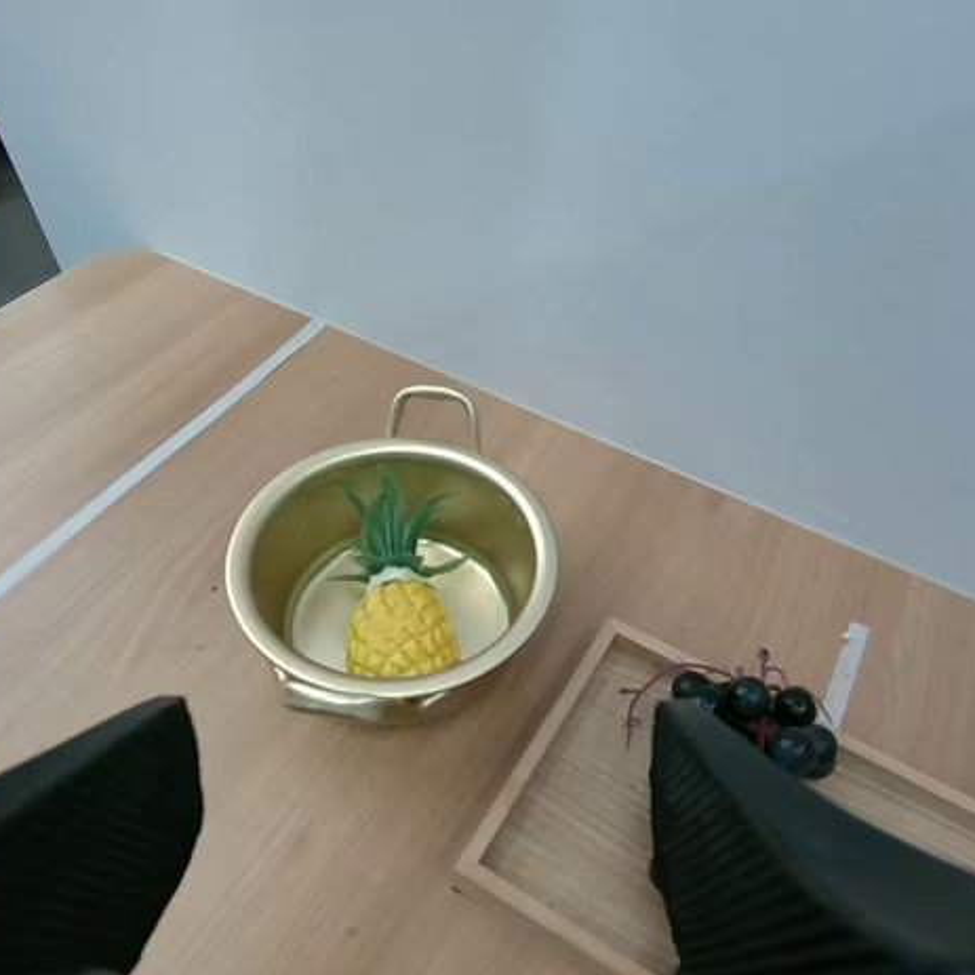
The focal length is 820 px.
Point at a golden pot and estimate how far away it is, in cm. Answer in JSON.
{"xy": [289, 542], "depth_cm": 45.1}
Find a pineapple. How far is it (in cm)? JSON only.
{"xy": [401, 632], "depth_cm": 39.9}
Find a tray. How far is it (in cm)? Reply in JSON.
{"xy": [561, 847], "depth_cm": 38.3}
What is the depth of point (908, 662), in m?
0.47
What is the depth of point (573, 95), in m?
0.42
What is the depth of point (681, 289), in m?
0.47
